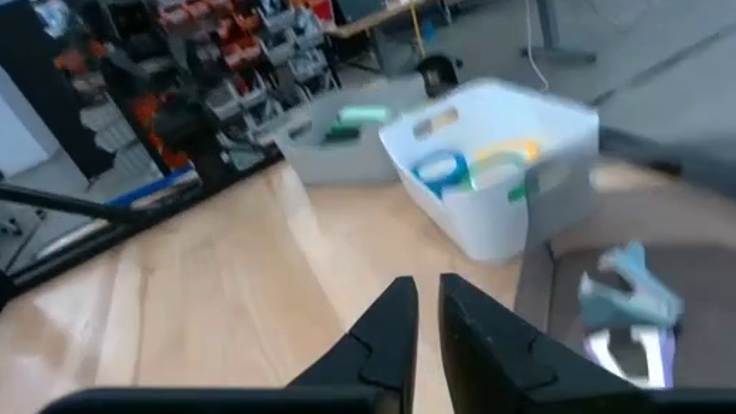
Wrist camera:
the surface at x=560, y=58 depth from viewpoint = 319.5 centimetres
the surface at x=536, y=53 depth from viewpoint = 344.8 centimetres
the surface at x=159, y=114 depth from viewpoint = 68.7 centimetres
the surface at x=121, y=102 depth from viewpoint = 54.1 centimetres
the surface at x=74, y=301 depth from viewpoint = 61.9 centimetres
